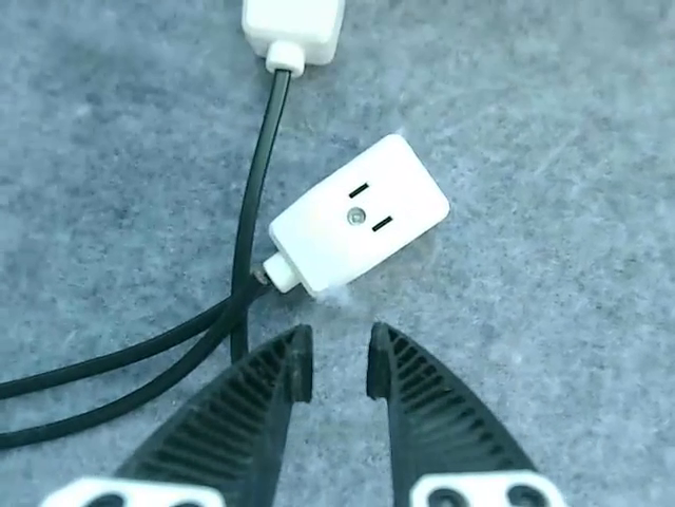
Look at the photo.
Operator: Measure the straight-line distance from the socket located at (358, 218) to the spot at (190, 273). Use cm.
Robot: 5.9
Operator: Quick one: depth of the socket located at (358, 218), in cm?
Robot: 13.7
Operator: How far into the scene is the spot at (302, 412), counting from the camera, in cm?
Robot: 15.3
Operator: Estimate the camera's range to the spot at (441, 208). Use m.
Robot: 0.136
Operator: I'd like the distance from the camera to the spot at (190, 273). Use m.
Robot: 0.155
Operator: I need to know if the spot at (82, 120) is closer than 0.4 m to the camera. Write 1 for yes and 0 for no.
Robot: 1
